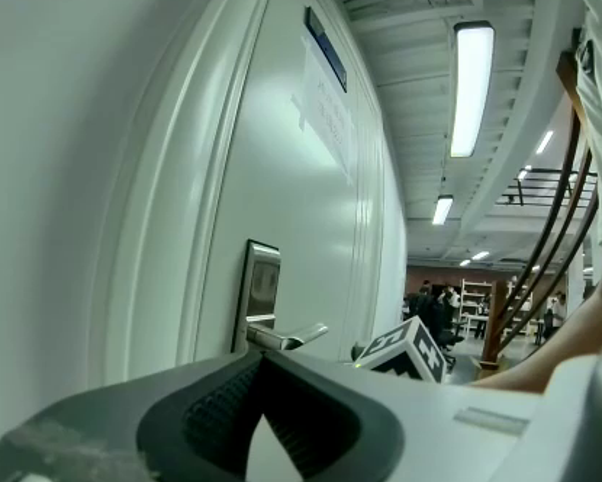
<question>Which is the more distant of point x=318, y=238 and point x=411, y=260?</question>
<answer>point x=411, y=260</answer>
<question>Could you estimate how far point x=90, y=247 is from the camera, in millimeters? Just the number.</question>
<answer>113</answer>
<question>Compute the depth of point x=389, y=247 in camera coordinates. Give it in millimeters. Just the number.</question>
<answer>1652</answer>
